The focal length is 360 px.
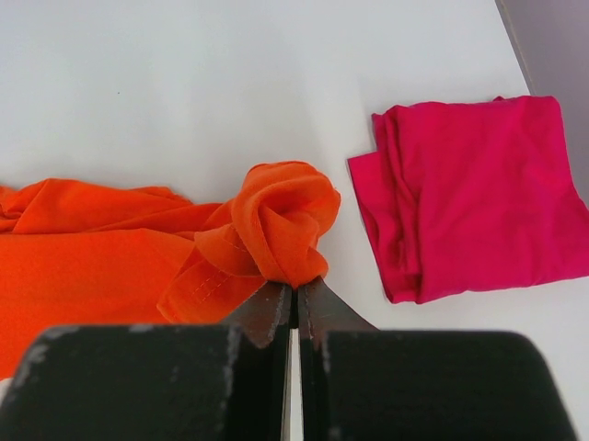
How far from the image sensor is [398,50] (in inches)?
16.37

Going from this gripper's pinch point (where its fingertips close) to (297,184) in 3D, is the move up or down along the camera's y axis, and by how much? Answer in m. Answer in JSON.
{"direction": "up", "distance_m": 0.031}

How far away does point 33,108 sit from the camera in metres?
0.360

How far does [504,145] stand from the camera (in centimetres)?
36.2

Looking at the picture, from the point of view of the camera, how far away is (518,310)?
1.219 ft

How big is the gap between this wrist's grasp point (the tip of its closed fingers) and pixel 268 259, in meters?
0.036

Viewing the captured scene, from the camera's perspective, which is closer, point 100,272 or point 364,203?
point 100,272

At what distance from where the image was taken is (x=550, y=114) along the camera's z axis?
0.367 m

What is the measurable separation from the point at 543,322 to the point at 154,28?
1.716ft

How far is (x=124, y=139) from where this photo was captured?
0.363 meters

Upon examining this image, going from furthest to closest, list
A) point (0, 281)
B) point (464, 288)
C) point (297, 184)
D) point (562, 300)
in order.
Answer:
point (562, 300)
point (464, 288)
point (0, 281)
point (297, 184)

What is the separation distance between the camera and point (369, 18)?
0.420 meters

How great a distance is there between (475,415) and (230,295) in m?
0.123

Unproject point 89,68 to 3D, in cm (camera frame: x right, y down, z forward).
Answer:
(-22.0, -16.3, 37.4)

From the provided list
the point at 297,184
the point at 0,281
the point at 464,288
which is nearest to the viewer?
the point at 297,184

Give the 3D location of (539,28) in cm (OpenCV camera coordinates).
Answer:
(30.1, -24.4, 44.5)

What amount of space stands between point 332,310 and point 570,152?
1.604 feet

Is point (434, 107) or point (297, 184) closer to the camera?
point (297, 184)

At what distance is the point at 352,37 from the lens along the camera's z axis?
413 millimetres

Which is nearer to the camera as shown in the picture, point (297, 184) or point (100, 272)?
point (297, 184)

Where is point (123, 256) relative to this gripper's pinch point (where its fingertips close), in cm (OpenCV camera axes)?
(-14.8, 1.2, 15.6)

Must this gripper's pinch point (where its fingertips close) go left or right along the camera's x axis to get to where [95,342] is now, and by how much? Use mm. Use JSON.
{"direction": "left", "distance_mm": 18}

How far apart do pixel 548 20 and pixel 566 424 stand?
1.829 feet

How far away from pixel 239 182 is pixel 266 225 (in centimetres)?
25.2

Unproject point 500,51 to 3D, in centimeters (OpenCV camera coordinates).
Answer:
(24.4, -20.8, 43.1)

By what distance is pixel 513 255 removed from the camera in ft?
1.112

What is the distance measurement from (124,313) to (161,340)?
310 mm
